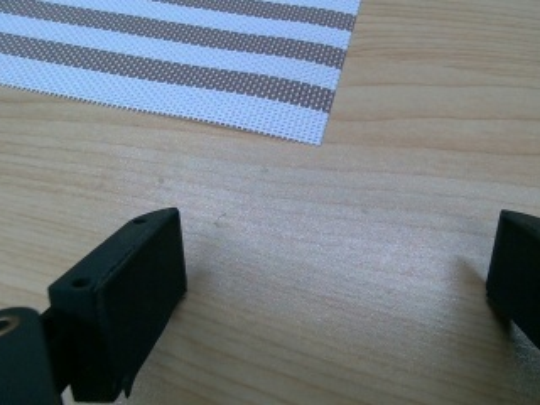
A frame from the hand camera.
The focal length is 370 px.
- Along the viewing direction, how far away is the spot at column 535, row 301? I need it in centimeters.
- Roughly 6.8 cm.
- Could you work out the distance between the spot at column 530, row 301 and the spot at column 166, row 162? I need it in centimeters.
- Roughly 10.8 cm.
- I want the one farther from the camera, the spot at column 213, row 53 or the spot at column 166, row 162.
- The spot at column 213, row 53.
- Which is more close to camera, the spot at column 530, row 301 or the spot at column 235, row 71?
- The spot at column 530, row 301.
- what depth is the spot at column 247, row 292 at
I need it in centimeters.
- Roughly 10.2 cm.
